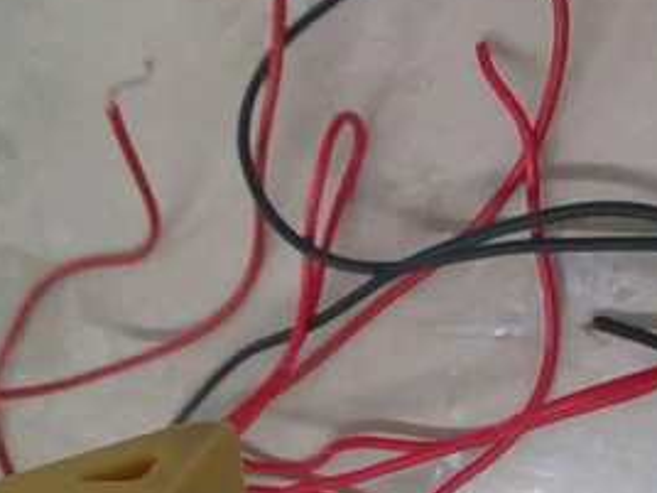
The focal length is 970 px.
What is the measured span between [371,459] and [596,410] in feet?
0.222

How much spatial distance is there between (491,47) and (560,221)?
45 mm

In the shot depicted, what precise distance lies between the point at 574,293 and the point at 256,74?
10.6 centimetres

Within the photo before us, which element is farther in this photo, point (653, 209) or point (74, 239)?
point (74, 239)

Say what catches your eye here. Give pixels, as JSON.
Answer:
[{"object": "crossed wires", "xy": [550, 317]}]

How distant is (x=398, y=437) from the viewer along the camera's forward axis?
10.00 inches

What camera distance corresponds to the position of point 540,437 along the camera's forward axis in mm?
227

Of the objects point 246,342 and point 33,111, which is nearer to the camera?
point 246,342

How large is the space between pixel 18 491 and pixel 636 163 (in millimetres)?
152

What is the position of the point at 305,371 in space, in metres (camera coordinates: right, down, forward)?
(-0.005, 0.033, 0.268)

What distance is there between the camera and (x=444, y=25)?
0.226 m

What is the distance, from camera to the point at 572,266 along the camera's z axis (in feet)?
0.705

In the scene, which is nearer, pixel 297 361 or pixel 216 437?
pixel 216 437

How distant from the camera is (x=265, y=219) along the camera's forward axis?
250 mm

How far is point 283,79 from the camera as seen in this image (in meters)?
0.261

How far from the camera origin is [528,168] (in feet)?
0.695

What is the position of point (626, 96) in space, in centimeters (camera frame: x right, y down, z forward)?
(6.4, -3.2, 20.0)

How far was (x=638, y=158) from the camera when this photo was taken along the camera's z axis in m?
0.200
